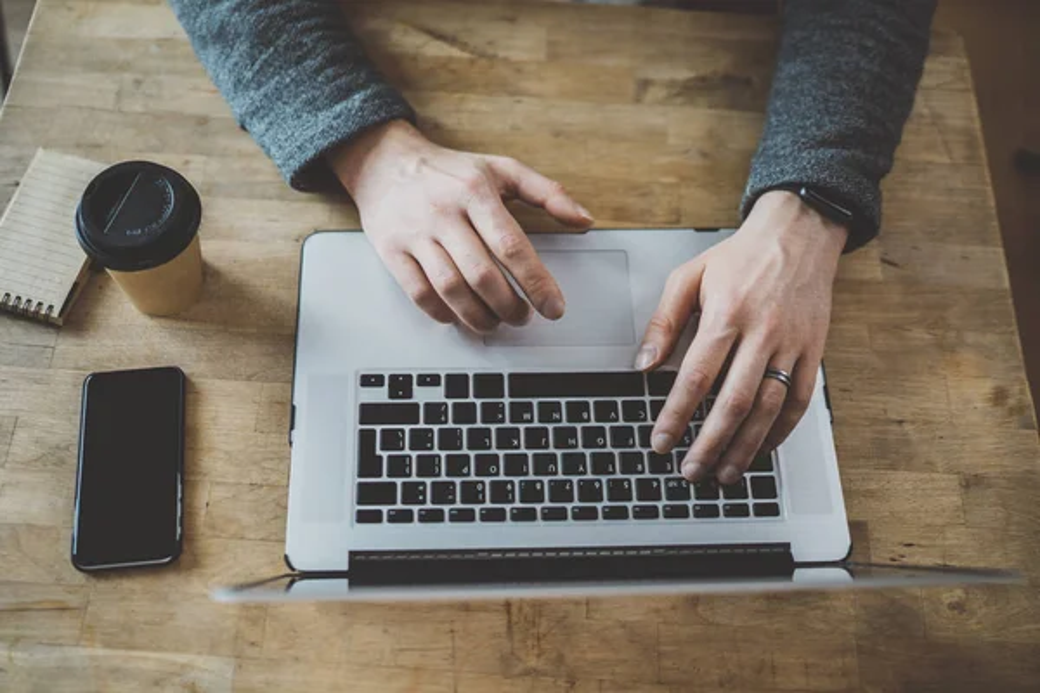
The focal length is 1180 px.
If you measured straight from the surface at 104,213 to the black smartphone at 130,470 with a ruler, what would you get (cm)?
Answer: 16.5
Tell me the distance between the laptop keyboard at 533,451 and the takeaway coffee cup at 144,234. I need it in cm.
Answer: 27.6
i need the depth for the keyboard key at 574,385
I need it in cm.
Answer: 78.4
